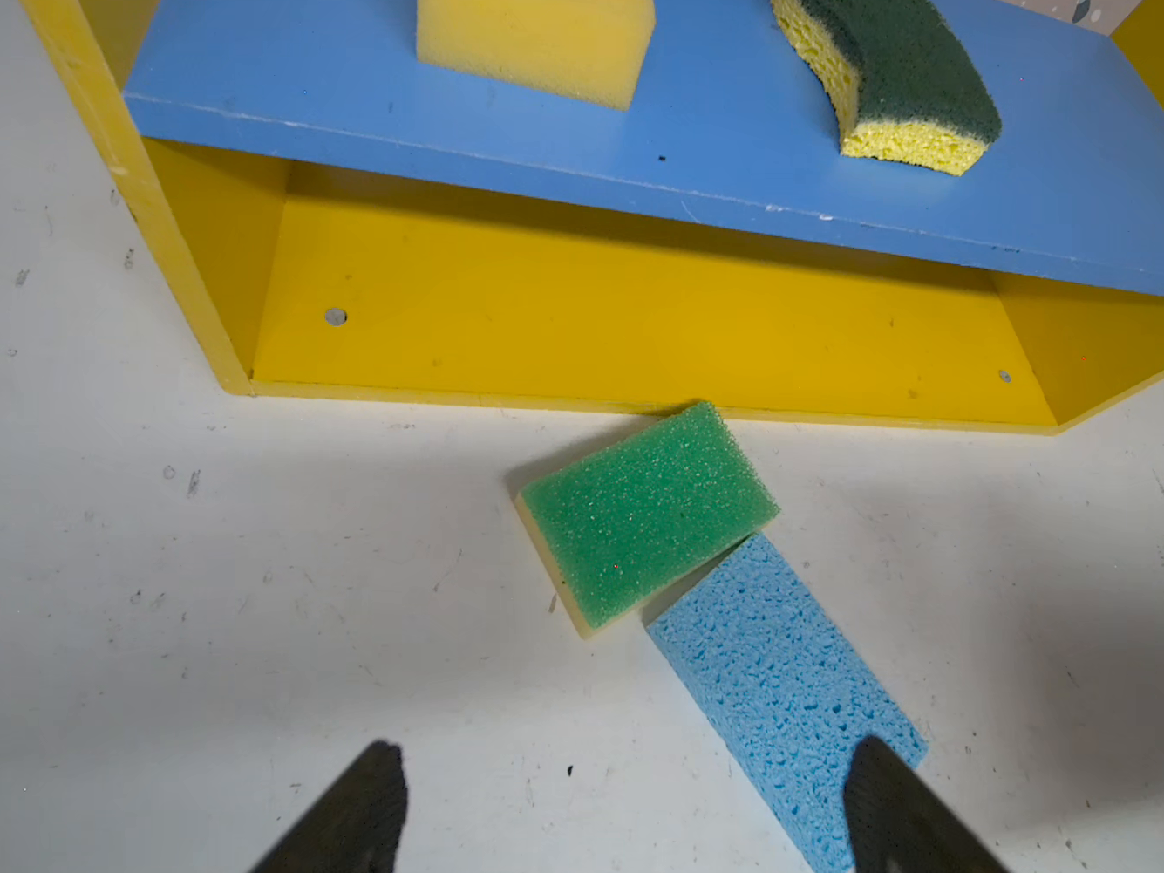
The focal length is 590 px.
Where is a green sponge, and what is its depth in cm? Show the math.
Pixel: (643, 511)
Endpoints: (545, 567), (746, 456)
Span in the image = sqrt((746 - 545)^2 + (567 - 456)^2) = 230 px
True span: about 11.7 cm
Distance from the camera = focal length * true span / span in the image = 590 * 11.7 / 230 = 30.0 cm
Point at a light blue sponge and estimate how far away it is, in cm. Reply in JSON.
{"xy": [776, 687], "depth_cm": 26.5}
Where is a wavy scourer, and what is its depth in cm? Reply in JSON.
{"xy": [885, 53], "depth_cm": 22.5}
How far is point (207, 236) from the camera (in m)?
0.209
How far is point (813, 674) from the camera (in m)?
0.273
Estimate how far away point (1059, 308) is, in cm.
40.6
